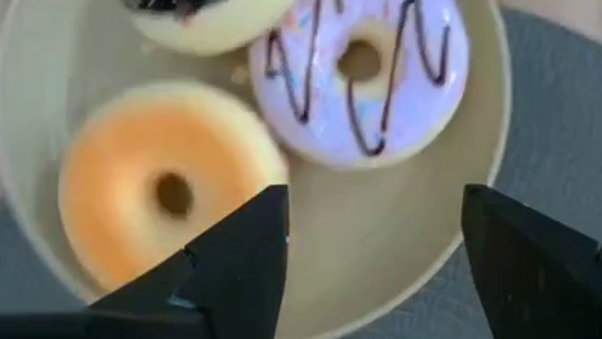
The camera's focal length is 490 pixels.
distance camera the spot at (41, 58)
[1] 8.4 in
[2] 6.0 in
1
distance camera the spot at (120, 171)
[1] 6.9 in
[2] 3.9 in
1
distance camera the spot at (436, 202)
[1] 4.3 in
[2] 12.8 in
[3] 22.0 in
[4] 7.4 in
4
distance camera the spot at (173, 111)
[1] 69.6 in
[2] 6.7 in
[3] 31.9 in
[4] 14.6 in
2
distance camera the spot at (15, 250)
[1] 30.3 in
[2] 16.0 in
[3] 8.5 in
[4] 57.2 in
3
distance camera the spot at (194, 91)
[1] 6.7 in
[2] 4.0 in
1
